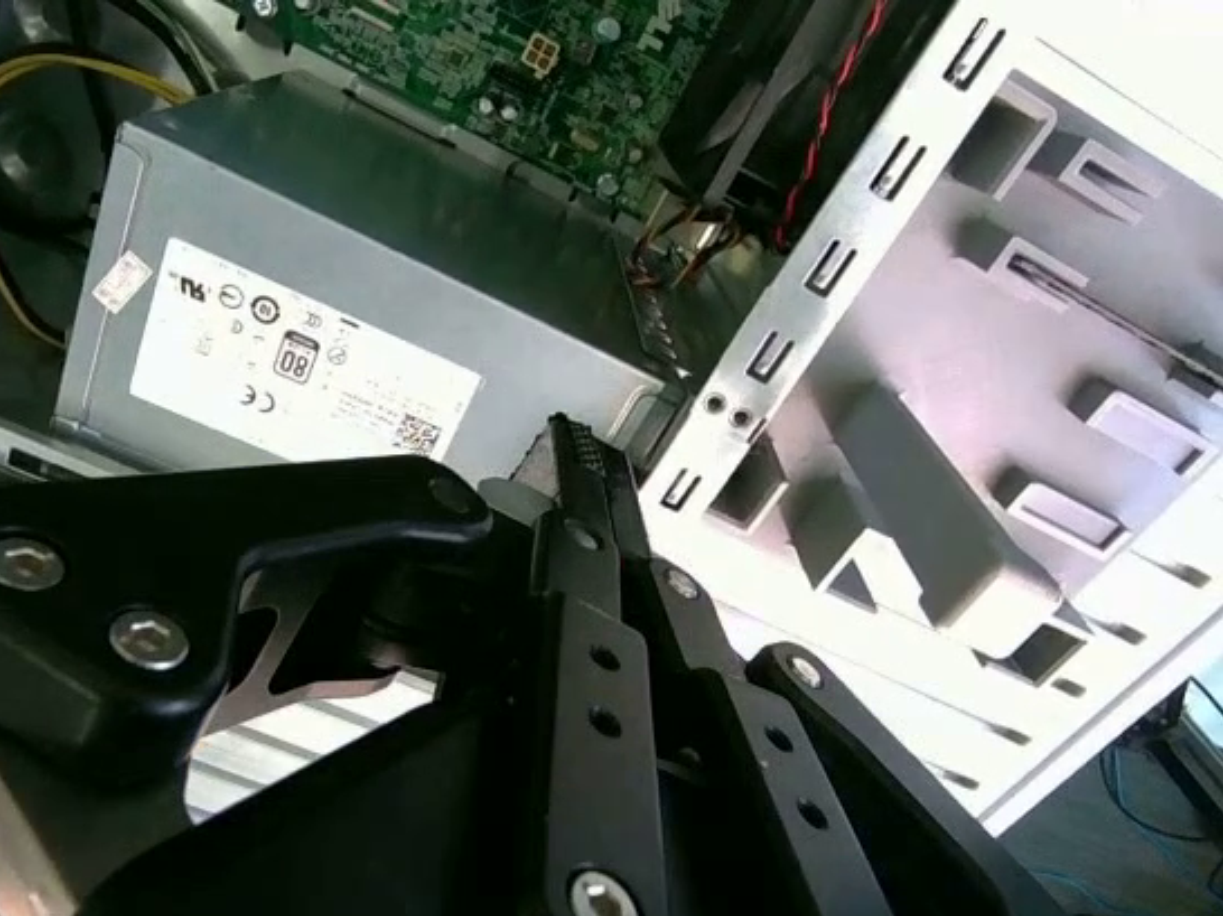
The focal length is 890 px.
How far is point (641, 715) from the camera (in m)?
0.090
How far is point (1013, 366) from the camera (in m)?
0.362
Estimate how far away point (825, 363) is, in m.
0.366
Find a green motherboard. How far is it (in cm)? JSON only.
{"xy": [570, 83], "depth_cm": 30.6}
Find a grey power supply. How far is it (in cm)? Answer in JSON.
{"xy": [316, 285], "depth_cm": 20.3}
